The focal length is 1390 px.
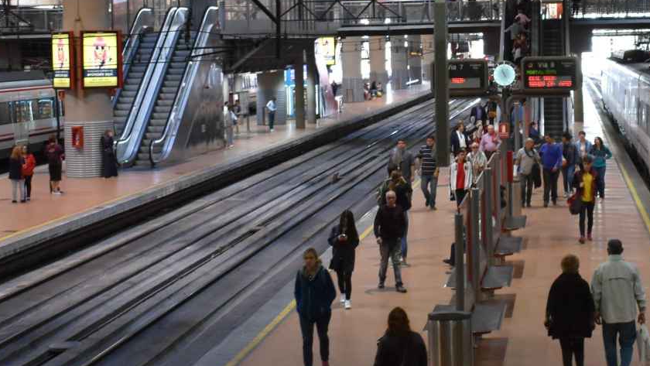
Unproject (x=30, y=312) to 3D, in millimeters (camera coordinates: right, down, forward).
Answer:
(-4729, 2084, 22145)

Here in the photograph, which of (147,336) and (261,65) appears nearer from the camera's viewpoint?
(147,336)

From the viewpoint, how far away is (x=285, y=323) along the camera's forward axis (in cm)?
1948

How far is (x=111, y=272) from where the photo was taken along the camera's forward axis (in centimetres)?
2595

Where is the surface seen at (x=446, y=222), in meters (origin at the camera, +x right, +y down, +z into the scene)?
(2.56, 0.84, 29.65)

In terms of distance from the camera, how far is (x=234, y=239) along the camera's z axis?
30141 millimetres

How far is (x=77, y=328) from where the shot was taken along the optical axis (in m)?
20.8

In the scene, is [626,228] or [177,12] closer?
[626,228]

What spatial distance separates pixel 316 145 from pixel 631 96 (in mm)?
17548

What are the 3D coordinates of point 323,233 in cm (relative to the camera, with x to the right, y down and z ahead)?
(-4, 113, 3115)

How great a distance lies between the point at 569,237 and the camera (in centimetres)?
2650

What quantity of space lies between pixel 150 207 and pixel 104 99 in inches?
300

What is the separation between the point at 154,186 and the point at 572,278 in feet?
81.0

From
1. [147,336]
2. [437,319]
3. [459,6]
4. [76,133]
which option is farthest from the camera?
[459,6]

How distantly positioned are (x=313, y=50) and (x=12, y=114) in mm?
20339

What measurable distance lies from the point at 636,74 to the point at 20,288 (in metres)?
22.6

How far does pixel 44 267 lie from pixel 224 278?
3963 mm

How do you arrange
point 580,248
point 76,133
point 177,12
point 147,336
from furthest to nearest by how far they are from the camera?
1. point 177,12
2. point 76,133
3. point 580,248
4. point 147,336

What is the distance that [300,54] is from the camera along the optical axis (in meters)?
58.7

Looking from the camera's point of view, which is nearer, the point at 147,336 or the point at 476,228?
the point at 476,228

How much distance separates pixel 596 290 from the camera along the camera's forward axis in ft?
48.2

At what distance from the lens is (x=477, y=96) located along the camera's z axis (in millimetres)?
31542

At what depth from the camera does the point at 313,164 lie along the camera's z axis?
48734mm
